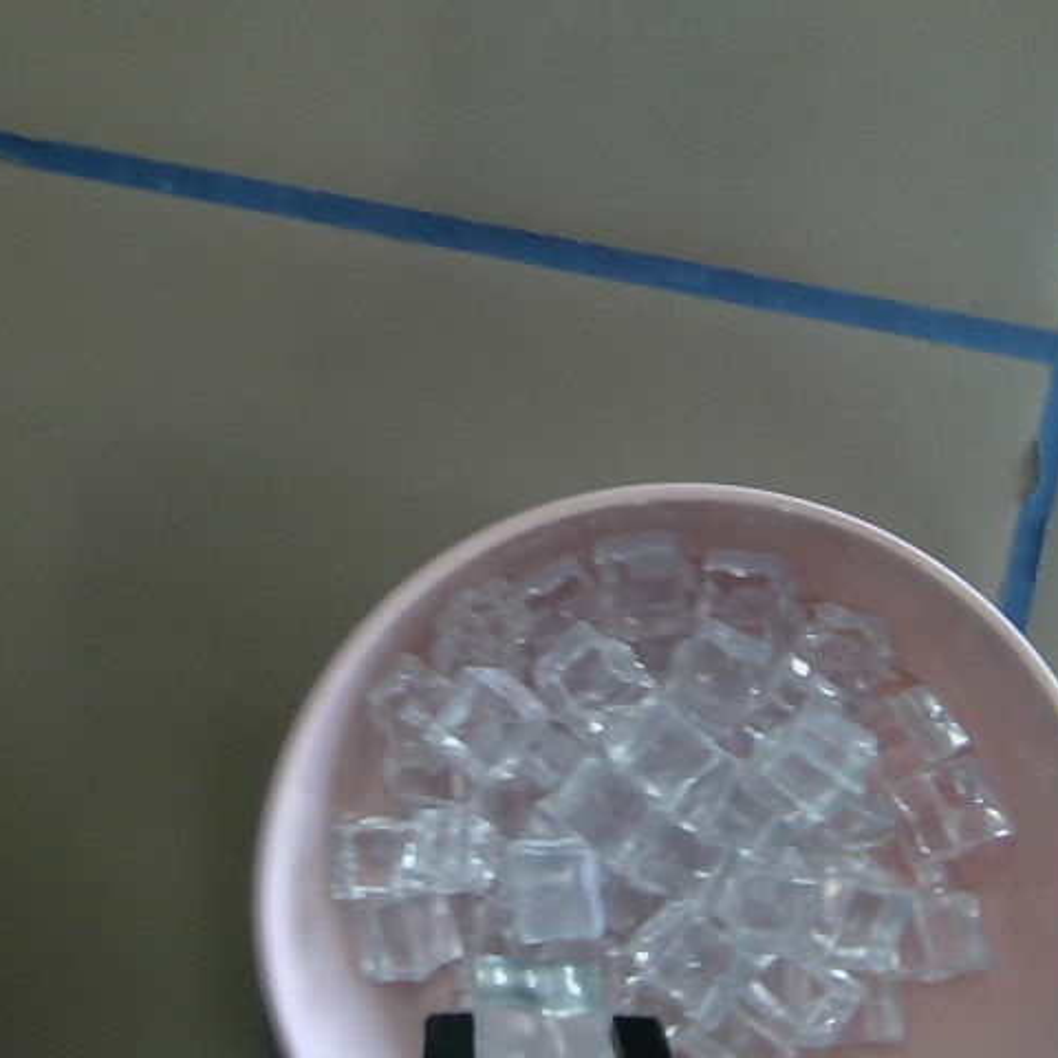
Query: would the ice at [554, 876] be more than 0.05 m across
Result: No
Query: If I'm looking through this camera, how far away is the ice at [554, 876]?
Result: ~0.277 m
